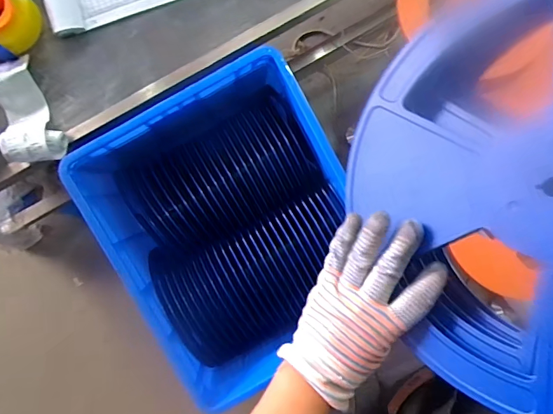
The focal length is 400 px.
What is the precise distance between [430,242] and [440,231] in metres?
0.012

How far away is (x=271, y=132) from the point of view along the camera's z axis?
83.9cm

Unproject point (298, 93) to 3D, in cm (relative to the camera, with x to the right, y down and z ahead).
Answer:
(4.3, -22.2, 79.3)

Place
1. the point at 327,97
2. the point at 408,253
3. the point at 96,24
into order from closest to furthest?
the point at 408,253
the point at 96,24
the point at 327,97

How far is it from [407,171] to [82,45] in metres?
0.753

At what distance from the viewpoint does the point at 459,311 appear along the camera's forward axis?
33.8cm

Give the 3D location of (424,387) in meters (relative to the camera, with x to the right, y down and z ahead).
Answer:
(0.135, 0.164, 0.365)

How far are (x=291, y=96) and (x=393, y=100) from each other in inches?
18.45

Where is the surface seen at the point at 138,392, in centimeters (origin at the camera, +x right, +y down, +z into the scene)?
(-40.6, 54.7, 117.2)

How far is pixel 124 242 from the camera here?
0.812 metres

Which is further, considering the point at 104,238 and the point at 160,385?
the point at 160,385

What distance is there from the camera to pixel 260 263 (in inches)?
33.79

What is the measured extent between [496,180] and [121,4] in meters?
0.810

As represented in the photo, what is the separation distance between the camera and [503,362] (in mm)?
300

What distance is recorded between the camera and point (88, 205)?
0.751 m

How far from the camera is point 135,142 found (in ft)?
2.731

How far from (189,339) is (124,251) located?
0.749 feet

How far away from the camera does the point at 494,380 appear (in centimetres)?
29.5

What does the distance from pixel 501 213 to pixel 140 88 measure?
76.2 centimetres

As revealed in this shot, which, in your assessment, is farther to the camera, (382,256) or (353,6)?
(353,6)

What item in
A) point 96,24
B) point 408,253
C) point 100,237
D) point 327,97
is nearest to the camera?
point 408,253

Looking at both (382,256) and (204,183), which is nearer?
(382,256)

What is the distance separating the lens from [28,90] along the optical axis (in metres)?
0.777
